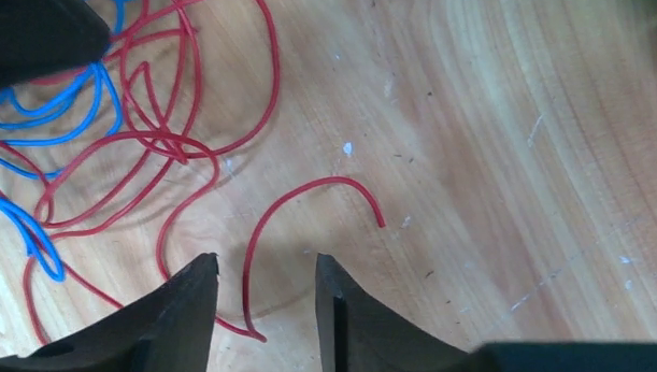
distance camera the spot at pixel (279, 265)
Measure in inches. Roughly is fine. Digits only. 6
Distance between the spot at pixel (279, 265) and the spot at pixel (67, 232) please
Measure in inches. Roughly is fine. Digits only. 3
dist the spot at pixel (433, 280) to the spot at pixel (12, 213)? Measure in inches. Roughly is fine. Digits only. 6
